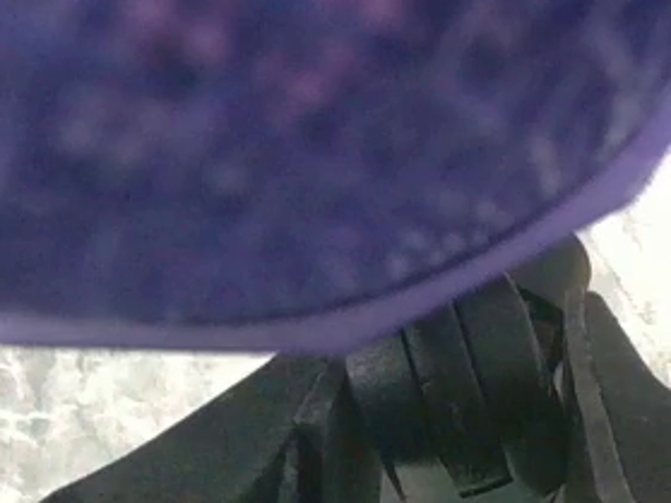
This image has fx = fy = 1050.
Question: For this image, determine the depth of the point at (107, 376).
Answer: 33.3 centimetres

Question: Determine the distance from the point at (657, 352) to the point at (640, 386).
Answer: 19.2 centimetres

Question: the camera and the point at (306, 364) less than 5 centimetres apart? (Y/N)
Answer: N

